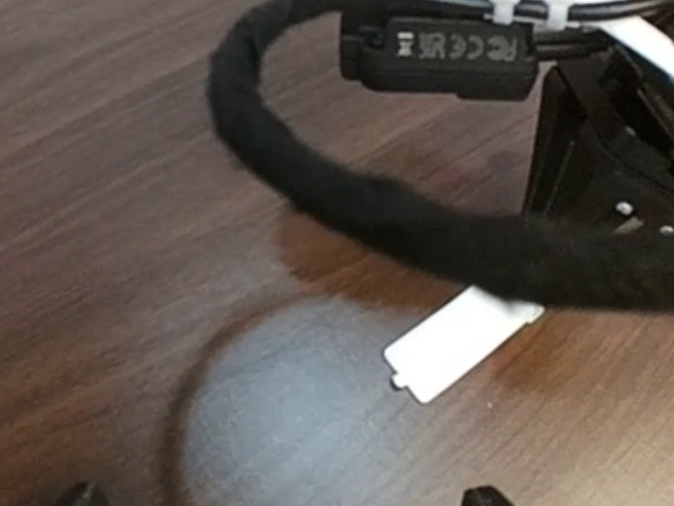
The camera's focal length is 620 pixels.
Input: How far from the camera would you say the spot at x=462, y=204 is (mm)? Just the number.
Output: 250
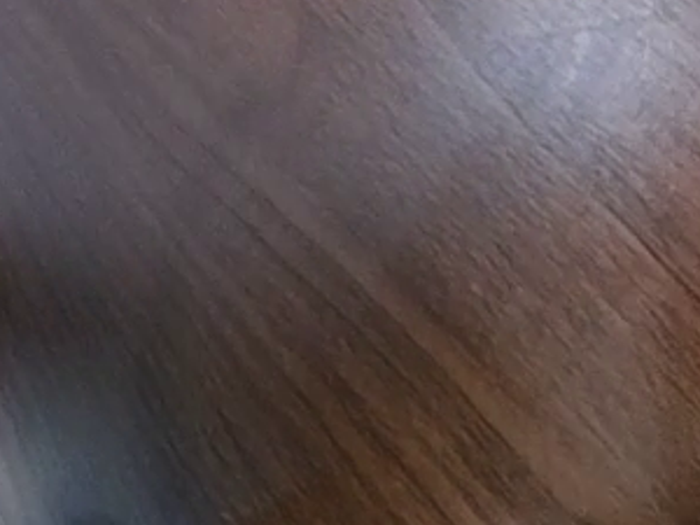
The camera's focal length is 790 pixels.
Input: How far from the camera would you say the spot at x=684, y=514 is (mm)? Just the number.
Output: 103
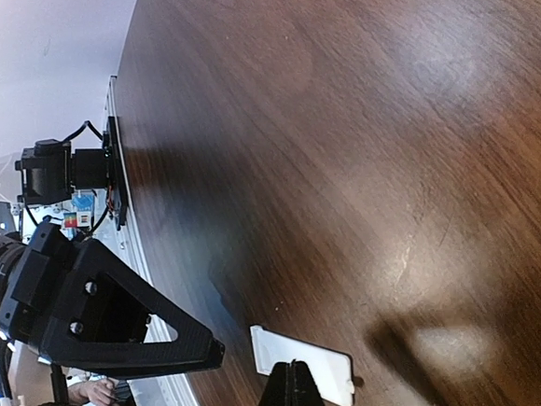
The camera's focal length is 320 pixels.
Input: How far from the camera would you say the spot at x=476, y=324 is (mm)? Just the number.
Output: 67
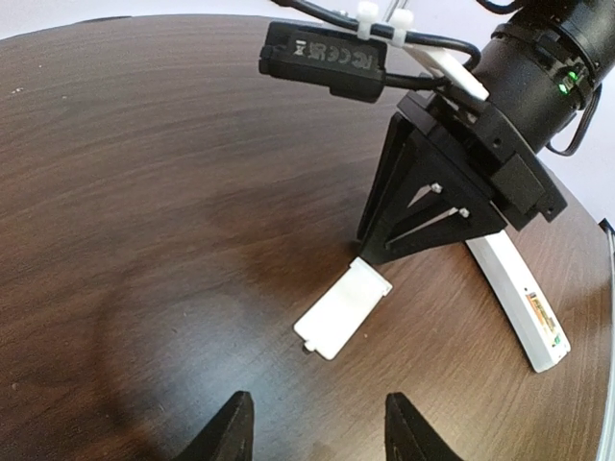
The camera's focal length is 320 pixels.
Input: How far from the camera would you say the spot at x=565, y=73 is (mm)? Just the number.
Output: 100
